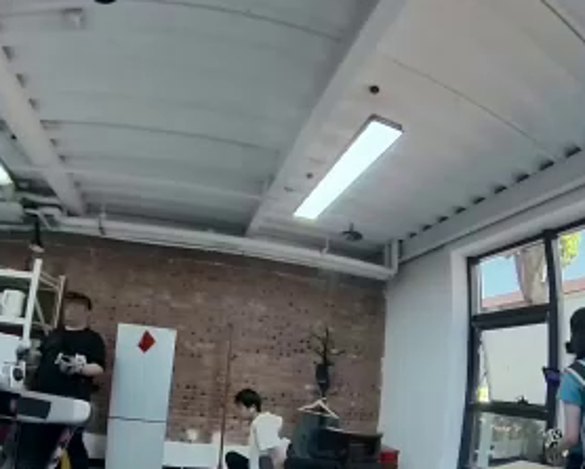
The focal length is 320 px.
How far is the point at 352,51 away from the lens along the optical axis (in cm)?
131.7

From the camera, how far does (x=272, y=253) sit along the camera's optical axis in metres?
2.818

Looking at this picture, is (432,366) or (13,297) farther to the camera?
(432,366)

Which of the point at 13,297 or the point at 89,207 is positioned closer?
the point at 13,297

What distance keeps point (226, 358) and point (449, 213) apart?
91.03 inches

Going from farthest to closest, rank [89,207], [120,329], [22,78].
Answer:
[89,207] → [120,329] → [22,78]

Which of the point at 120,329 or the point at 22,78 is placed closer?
the point at 22,78

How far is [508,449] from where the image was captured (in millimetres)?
1917

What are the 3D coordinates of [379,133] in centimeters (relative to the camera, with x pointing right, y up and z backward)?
(42.0, 49.3, -158.3)

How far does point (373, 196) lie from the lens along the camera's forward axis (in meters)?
2.634

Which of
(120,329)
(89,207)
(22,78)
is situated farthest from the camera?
(89,207)

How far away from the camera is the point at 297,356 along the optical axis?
2823 mm

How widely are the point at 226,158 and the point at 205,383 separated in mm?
1838

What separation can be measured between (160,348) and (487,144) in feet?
8.321

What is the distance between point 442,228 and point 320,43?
196.2 cm

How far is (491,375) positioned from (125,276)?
3.236 m

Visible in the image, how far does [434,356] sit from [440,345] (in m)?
0.112

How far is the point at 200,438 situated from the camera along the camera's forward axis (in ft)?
7.396

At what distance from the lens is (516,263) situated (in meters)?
2.416

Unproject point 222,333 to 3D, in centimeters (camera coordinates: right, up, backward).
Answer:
(-61.5, -85.8, -265.7)

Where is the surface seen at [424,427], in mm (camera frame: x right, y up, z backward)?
(1211, -1598, -2370)

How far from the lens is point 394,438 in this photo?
2.598 meters

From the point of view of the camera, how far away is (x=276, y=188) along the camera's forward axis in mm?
2277
